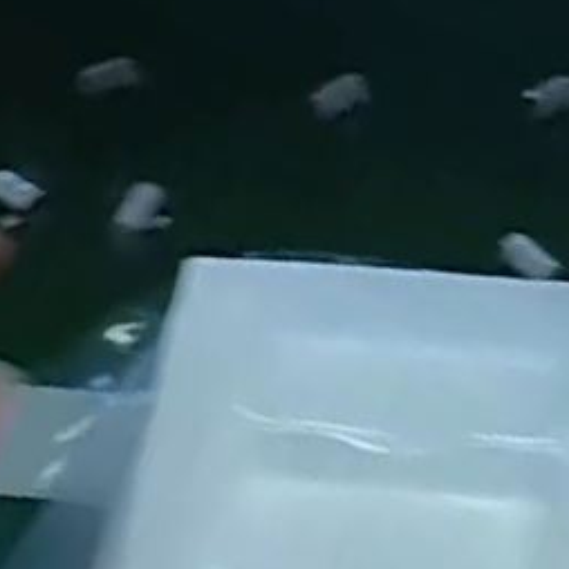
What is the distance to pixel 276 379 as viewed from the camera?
1.227ft

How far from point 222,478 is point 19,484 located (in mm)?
128

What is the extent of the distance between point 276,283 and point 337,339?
23 millimetres

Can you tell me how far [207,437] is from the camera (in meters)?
0.367

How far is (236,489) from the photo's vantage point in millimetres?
361

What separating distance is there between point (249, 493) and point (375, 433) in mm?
37

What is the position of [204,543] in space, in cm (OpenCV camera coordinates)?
(-2.0, 6.5, 35.4)

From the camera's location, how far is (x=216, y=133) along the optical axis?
56.4 centimetres

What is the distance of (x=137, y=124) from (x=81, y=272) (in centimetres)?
7.1

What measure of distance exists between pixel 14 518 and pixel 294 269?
11.8cm

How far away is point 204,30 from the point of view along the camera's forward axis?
58.2 cm

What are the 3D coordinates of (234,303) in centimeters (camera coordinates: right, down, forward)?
(-1.4, 0.5, 38.1)

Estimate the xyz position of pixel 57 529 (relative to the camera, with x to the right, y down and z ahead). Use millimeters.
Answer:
(-69, 74, 431)

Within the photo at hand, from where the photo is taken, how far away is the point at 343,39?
1.929 ft

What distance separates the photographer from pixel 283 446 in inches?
14.47

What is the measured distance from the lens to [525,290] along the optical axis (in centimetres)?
37.9

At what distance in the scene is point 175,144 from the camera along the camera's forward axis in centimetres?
56.2

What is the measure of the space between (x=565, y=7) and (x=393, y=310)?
10.18 inches
